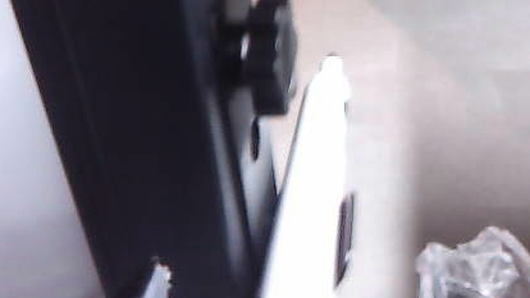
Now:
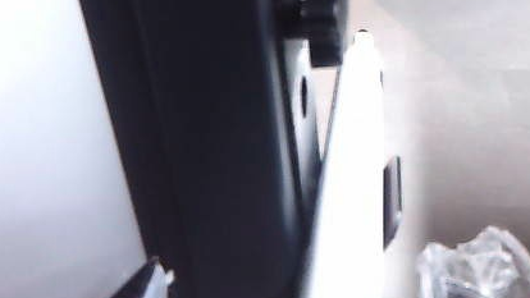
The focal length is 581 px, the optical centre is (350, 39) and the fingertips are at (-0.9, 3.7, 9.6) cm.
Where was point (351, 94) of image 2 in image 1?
[314, 124]
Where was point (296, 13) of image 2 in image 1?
[238, 68]
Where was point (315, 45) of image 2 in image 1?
[258, 97]
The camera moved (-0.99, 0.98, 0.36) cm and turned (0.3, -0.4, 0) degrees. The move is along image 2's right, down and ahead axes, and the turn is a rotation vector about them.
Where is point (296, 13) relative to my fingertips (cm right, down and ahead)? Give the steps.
Match in image 1: (238, 68)
Lens distortion: small
Corrected for the turn = (238, 68) rotated by (-0.3, 0.4, 0) degrees = (242, 71)
Parallax in y = 71 - 13 = 58 px
Pixels from centre = 71 - 39 = 32 px
Depth = (focal length · move down - pixels from centre · move ahead) / parallax = (581 · 0.98 - 32 · 0.36) / 58 = (569.38 - 11.52) / 58 = 557.86 / 58 = 9.6 cm
Right of the camera = (x - centre x) · depth / focal length = (296 - 350) · 9.6 / 581 = -0.9 cm
Down from the camera = (y - centre y) · depth / focal length = (13 - 39) · 9.6 / 581 = -0.4 cm
Offset = (right, down, depth) - fingertips = (-0.9, -0.4, 9.6) - (-0.9, 3.7, 9.6) = (0.0, -4.1, 0.0) cm
Between the fingers? no
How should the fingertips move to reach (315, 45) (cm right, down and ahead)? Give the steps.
Match in image 1: (258, 97)
Lens distortion: small
Corrected for the turn = (258, 97) rotated by (-0.3, 0.4, 0) degrees = (262, 100)
Parallax in y = 100 - 45 = 55 px
Pixels from centre = 100 - 39 = 61 px
Depth = (focal length · move down - pixels from centre · move ahead) / parallax = (581 · 0.98 - 61 · 0.36) / 55 = (569.38 - 21.96) / 55 = 547.42 / 55 = 10.0 cm
Right of the camera = (x - centre x) · depth / focal length = (315 - 350) · 10.0 / 581 = -0.6 cm
Down from the camera = (y - centre y) · depth / focal length = (45 - 39) · 10.0 / 581 = 0.1 cm
Offset = (right, down, depth) - fingertips = (-0.6, 0.1, 10.0) - (-0.9, 3.7, 9.6) = (0.3, -3.6, 0.4) cm
Between the fingers? no
